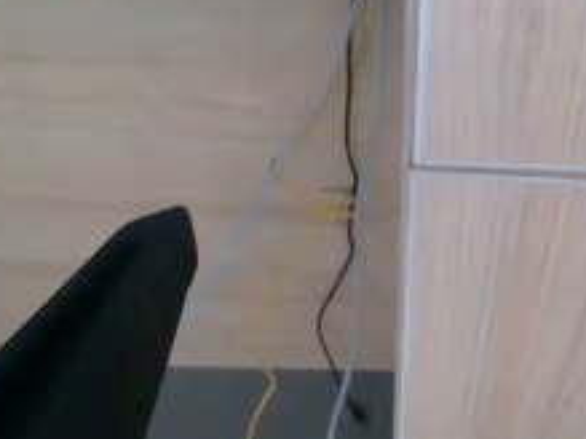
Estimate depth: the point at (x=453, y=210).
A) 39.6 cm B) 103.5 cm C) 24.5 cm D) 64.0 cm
A

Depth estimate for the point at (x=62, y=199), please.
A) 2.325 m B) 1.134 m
B

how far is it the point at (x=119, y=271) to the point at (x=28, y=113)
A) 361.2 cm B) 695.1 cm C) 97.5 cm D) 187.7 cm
C

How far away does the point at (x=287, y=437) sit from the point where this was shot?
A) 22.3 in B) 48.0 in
B

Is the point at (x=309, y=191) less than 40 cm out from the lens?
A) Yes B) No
B

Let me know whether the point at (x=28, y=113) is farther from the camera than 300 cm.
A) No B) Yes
A

